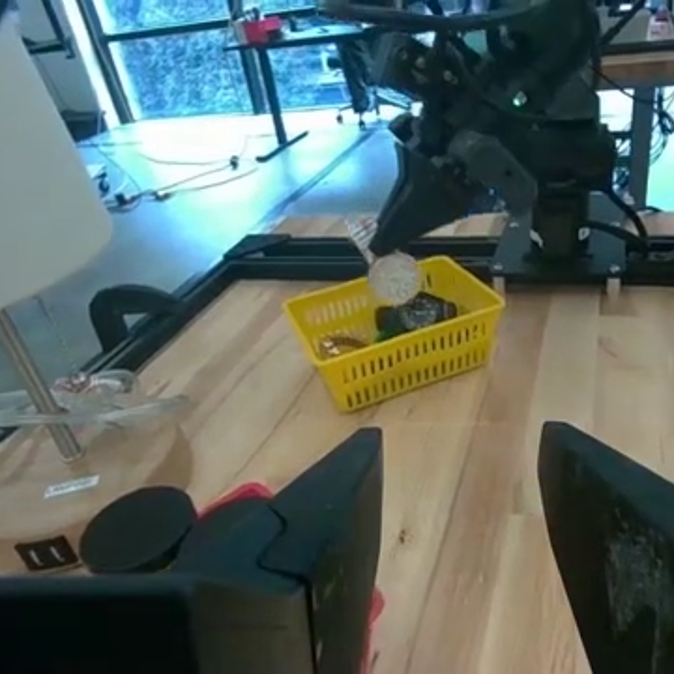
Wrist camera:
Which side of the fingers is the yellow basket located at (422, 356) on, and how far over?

left by 0.4 centimetres

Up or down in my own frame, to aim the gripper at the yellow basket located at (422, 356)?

down

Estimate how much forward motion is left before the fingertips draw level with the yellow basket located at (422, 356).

approx. 32.7 centimetres

